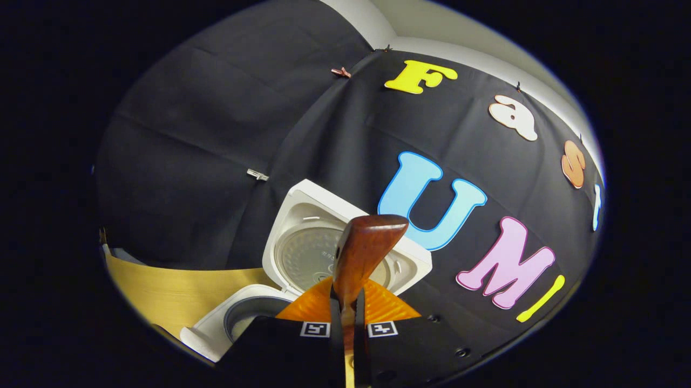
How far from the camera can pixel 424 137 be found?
0.54 m

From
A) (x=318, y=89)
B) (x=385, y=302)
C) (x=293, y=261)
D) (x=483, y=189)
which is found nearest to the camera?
(x=385, y=302)

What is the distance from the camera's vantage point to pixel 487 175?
0.44 meters

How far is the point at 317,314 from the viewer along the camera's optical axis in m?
0.08

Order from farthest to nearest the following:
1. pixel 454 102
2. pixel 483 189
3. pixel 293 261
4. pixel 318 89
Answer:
1. pixel 318 89
2. pixel 454 102
3. pixel 483 189
4. pixel 293 261

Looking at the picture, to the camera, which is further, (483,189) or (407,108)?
(407,108)

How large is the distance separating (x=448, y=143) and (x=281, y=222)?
0.59m

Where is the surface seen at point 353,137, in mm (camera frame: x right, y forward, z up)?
(33, 647, 273)

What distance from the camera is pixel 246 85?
1.555ft

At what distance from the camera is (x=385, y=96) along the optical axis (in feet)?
2.06

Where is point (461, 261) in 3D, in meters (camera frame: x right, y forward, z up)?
(0.373, 0.437, -0.229)

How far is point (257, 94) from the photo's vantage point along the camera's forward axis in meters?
0.49

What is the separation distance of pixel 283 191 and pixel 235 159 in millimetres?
244

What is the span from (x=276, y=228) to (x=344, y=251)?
16.9 cm

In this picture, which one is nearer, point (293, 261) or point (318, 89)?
point (293, 261)

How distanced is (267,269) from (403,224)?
0.898 ft

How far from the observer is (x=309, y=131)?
723mm

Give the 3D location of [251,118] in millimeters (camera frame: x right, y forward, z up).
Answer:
(-348, 513, 334)

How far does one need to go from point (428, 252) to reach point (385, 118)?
59.7cm

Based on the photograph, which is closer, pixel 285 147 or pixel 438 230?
pixel 438 230

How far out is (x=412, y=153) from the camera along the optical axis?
1.796 feet

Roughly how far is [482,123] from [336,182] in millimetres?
650

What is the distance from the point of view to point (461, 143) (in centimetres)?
49.0
